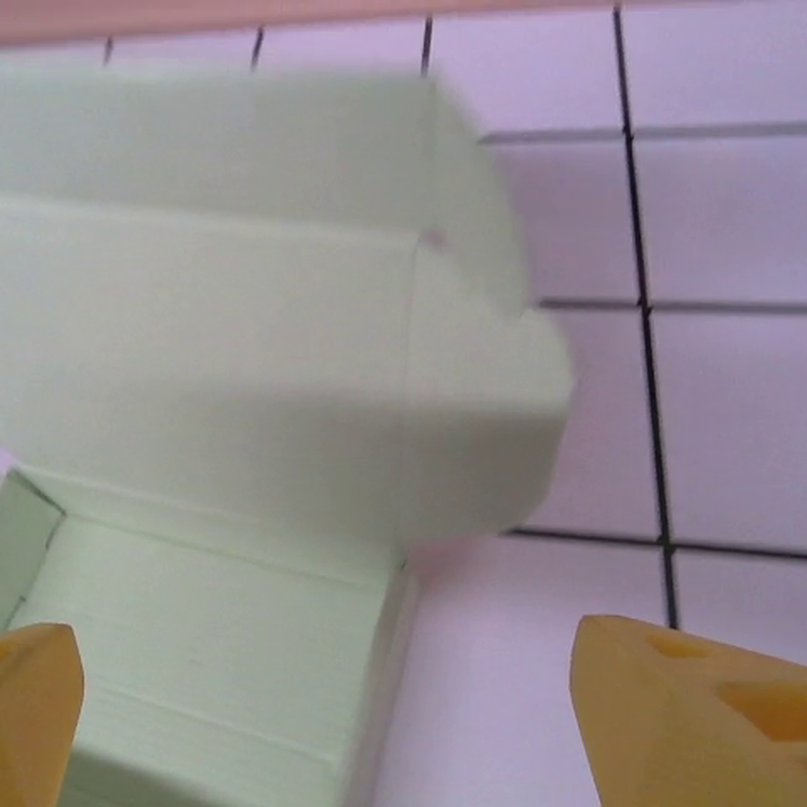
Taken left-right from the claw, the lid @ [168, 281] is located 3.7cm left.
To point right at the paper box @ [229, 301], I need to shift 2.2cm left and 2.3cm up.
Measured in the wrist cam image, the lid @ [168, 281]'s vertical distance from the end effector's aim line is 2.7cm up.
The paper box @ [229, 301] appears at a camera distance of 16.3cm.
